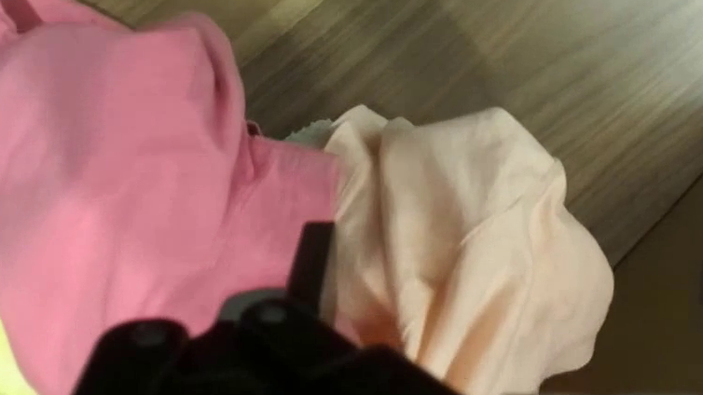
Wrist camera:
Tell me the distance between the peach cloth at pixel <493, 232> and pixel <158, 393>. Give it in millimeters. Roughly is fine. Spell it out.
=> one hundred forty-eight millimetres
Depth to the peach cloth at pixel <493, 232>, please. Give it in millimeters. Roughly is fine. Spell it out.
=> two hundred twenty-six millimetres
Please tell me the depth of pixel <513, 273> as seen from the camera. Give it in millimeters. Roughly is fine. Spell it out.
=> two hundred thirty millimetres
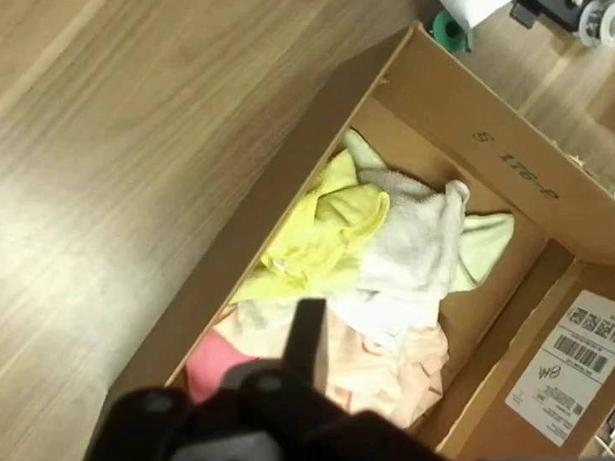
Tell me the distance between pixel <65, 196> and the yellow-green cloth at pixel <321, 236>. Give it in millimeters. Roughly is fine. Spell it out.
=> two hundred seventy-six millimetres
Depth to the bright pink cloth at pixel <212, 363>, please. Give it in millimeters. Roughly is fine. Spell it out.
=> seven hundred twenty-one millimetres
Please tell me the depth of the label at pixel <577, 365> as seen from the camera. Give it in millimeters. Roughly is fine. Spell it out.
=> six hundred one millimetres
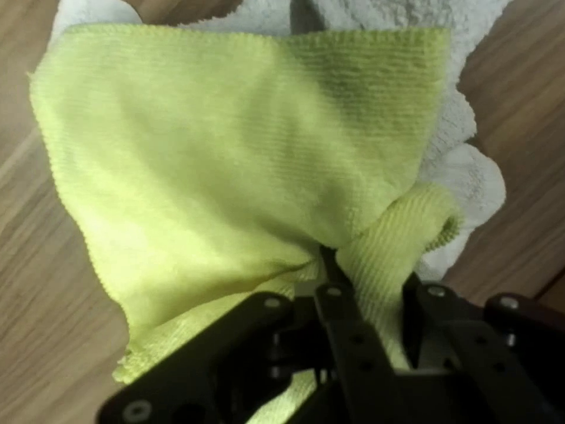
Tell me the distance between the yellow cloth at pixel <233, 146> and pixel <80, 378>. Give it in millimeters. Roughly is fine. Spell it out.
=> one hundred eighty-five millimetres
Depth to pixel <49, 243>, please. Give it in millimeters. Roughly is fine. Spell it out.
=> two hundred twenty-eight millimetres
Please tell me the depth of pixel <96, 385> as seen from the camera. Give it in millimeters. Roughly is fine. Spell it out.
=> two hundred fifty-three millimetres
